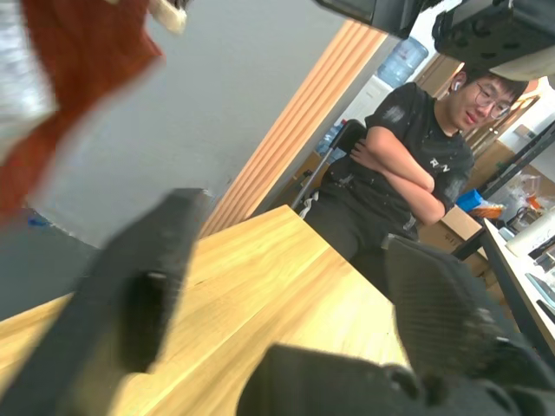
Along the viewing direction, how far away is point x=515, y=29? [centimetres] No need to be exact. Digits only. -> 14
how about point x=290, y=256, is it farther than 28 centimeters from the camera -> yes
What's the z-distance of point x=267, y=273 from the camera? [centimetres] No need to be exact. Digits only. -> 41
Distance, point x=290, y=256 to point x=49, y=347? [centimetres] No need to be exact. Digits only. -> 42
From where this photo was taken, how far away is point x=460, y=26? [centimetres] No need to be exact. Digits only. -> 15
